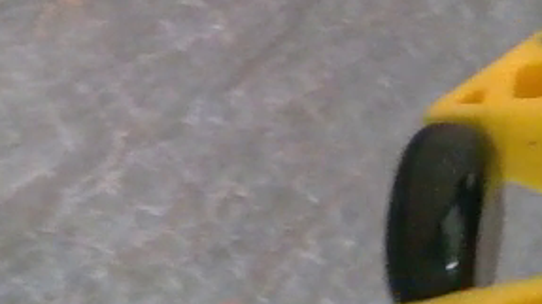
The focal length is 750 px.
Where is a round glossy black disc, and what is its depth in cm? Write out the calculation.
Location: (442, 216)
Edge pixels: (443, 123), (443, 293)
Size in the image = 293 - 123 = 170 px
Real size: about 3.8 cm
Depth = focal length * real size / size in the image = 750 * 3.8 / 170 = 16.8 cm
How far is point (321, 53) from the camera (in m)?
0.422
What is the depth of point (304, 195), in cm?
39.2
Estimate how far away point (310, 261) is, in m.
0.385
